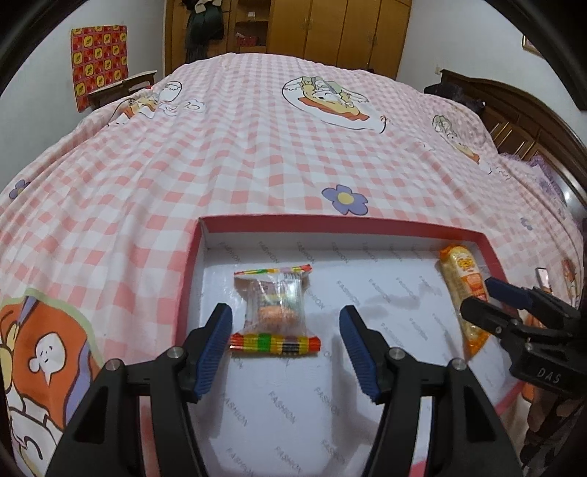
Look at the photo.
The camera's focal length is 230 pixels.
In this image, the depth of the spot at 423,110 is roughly 62 centimeters.
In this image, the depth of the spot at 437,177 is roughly 32 centimeters.
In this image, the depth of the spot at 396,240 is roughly 17 centimeters.
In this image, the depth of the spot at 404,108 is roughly 56 centimeters.
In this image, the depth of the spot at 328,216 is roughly 15 centimeters.
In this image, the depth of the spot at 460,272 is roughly 15 centimeters.
